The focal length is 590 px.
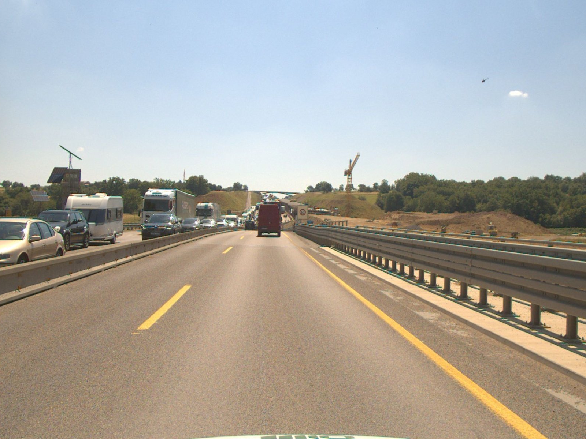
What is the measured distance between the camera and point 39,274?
460 inches

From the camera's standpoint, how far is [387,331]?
323 inches

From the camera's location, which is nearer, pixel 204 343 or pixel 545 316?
pixel 204 343

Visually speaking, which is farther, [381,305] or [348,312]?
[381,305]

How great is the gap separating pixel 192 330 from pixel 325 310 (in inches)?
110

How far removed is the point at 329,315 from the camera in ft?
31.2

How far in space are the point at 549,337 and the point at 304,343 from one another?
3126mm

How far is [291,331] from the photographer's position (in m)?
8.08

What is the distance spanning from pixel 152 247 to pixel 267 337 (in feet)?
56.5

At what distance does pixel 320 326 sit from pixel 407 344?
1.50 meters

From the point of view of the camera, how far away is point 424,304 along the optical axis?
36.4 feet

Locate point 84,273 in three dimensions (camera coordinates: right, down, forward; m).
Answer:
(-5.17, 1.28, 14.54)

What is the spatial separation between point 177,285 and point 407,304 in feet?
17.6

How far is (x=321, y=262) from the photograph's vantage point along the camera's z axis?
20.6 meters

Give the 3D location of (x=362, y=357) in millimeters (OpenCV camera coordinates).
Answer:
(771, 1470, 6648)

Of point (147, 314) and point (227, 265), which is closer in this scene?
point (147, 314)

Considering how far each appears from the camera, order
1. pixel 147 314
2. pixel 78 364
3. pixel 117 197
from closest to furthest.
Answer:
pixel 78 364 → pixel 147 314 → pixel 117 197

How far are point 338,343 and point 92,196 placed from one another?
90.7 feet

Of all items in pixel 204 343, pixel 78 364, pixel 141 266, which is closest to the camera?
pixel 78 364

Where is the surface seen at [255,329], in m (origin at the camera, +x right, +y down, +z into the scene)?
(-0.52, 1.45, 8.15)

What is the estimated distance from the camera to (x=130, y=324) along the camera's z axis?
27.5 feet

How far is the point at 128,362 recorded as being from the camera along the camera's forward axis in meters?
6.18

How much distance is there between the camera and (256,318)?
9.08 metres
